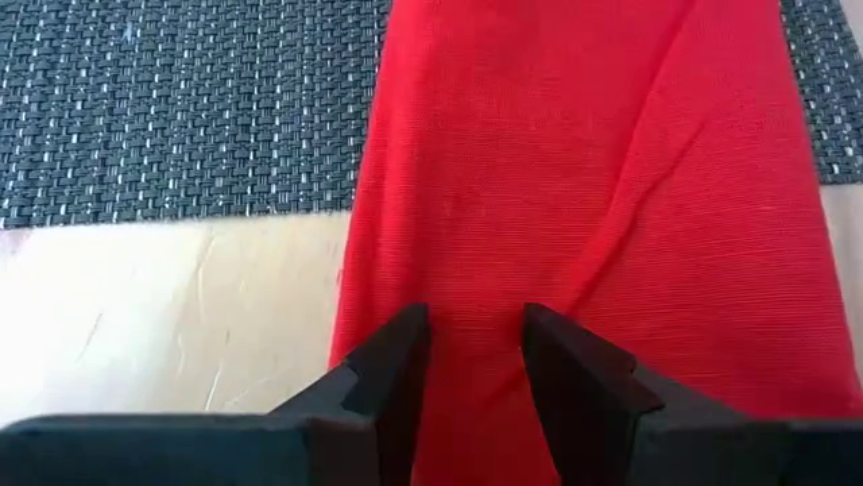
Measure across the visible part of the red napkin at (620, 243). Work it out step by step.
Physical size ≈ 12.2 cm
Edge pixels: (348, 243), (828, 243)
Size in pixels = 828 − 348 = 480 px
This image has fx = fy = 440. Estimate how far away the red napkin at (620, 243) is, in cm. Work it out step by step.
Distance from the camera = focal length × physical size ÷ size in pixels = 440 × 12.2 ÷ 480 = 11.2 cm
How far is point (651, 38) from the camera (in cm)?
12.5
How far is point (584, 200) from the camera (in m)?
0.113
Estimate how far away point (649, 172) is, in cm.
11.6
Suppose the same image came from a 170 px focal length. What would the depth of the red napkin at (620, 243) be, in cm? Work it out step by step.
Distance from the camera = focal length × physical size ÷ size in pixels = 170 × 12.2 ÷ 480 = 4.3 cm
